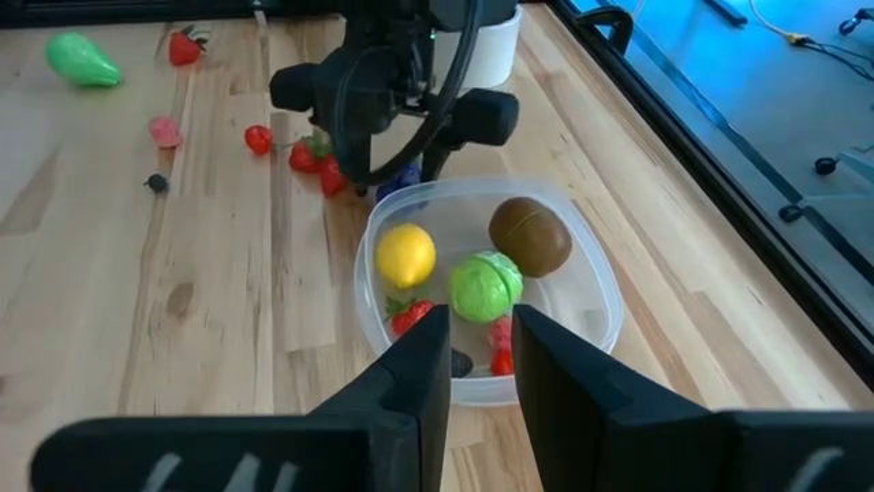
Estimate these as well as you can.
- I'm curious, is the yellow lemon wider than 10 centimeters?
A) Yes B) No
- B) No
- Please state how far the yellow lemon at x=404, y=250 has to travel left/right, up/down and forward/back, in directions relative to the camera, to get to the green ball at x=486, y=278.
A) left 5.7 centimeters; down 1.9 centimeters; back 0.7 centimeters B) right 5.7 centimeters; down 1.9 centimeters; back 0.7 centimeters
- B) right 5.7 centimeters; down 1.9 centimeters; back 0.7 centimeters
- Is the width of the green ball small enough for fingers that open to 3.1 centimeters?
A) Yes B) No
- B) No
